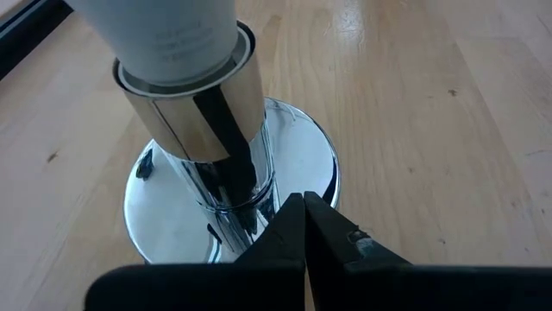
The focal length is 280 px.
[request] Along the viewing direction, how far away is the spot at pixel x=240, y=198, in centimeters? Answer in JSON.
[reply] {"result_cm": 9.8}
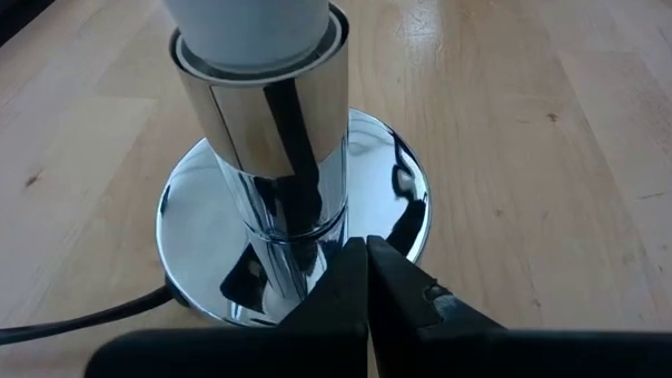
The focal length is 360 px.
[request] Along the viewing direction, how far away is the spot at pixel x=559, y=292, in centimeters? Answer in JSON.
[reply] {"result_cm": 11.7}
